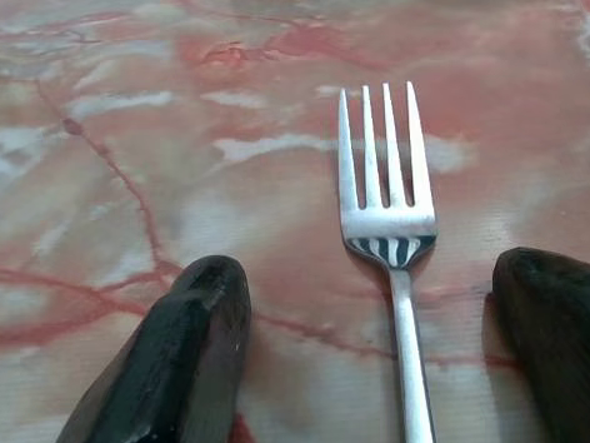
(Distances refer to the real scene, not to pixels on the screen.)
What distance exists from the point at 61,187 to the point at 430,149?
110 millimetres

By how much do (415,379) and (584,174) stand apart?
0.08 metres

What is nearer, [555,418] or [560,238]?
[555,418]

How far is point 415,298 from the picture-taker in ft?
0.36

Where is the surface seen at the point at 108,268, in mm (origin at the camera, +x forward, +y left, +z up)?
(130, 47, -12)

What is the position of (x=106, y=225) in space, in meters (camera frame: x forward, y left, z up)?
(0.142, 0.051, -0.001)

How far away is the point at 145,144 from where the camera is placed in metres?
0.17

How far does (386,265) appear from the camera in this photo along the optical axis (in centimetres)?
11.6

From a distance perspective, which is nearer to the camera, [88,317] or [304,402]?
[304,402]

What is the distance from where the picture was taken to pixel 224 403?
8.4 cm

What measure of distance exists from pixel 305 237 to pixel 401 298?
3.1 centimetres

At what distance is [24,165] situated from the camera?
167 millimetres

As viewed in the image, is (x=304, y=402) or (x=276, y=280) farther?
(x=276, y=280)

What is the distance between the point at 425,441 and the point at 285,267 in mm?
51

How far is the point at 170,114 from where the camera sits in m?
0.18

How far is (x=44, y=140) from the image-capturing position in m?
0.18

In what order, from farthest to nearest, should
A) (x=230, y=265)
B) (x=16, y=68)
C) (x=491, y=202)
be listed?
1. (x=16, y=68)
2. (x=491, y=202)
3. (x=230, y=265)

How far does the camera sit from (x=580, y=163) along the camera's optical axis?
13.5 cm

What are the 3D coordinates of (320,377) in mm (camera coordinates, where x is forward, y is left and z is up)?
(100, -5, -31)

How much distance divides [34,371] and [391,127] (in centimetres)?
11.2

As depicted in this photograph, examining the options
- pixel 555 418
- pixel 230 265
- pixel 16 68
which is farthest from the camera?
pixel 16 68

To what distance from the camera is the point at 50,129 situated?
0.18 metres
